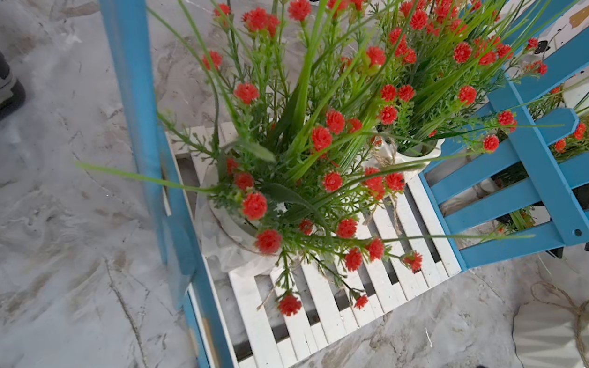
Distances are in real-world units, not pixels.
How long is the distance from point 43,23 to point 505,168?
0.449m

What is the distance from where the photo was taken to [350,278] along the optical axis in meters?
0.287

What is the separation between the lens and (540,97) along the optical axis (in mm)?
243

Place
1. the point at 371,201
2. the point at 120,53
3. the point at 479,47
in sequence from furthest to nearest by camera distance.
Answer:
the point at 479,47 > the point at 371,201 > the point at 120,53

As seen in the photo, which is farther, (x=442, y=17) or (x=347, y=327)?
(x=347, y=327)

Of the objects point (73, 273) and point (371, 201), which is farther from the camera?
point (73, 273)

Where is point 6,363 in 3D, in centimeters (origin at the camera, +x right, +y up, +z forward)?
(-18.8, -11.0, 20.7)

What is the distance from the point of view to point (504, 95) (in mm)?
255

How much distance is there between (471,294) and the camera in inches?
13.54

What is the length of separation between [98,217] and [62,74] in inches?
5.01

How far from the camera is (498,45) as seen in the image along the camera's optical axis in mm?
197

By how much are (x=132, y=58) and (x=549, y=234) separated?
30.8 cm

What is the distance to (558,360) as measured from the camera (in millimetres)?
296

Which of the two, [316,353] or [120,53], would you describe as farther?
[316,353]

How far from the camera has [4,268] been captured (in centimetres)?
22.7

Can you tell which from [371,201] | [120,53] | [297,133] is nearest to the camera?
[120,53]

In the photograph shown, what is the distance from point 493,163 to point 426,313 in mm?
156

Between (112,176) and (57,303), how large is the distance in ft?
0.319

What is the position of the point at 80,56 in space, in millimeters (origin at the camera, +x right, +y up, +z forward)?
(-192, 107, 302)

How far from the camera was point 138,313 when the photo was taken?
24.0cm

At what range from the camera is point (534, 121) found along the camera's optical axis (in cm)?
24.5

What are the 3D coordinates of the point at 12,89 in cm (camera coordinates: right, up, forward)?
(-21.0, 6.6, 25.1)

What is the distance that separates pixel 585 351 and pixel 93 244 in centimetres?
44.6
